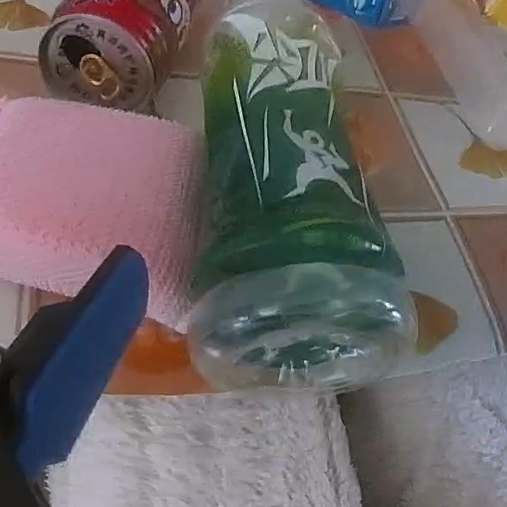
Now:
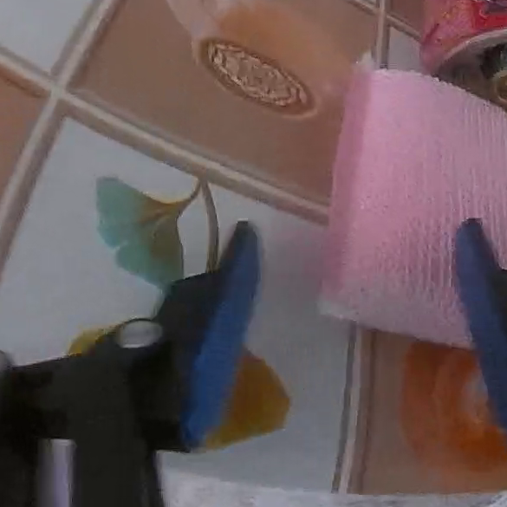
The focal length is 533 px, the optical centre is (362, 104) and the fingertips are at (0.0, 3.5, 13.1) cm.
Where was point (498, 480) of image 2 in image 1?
[178, 383]
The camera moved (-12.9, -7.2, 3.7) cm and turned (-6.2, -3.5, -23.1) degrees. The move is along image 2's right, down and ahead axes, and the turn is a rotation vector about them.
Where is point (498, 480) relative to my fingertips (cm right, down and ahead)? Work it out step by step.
In image 1: (178, 383)
Lens distortion: too large to triangulate
Depth by eye ≈ 13.6 cm
Right of the camera ≈ 4.4 cm
Down from the camera ≈ 12.1 cm
From the fingertips = (right, down, depth) - fingertips = (4.4, 12.1, 13.6) - (0.0, 3.5, 13.1) = (4.4, 8.6, 0.5) cm
Would closing now pinch that exact spot? no
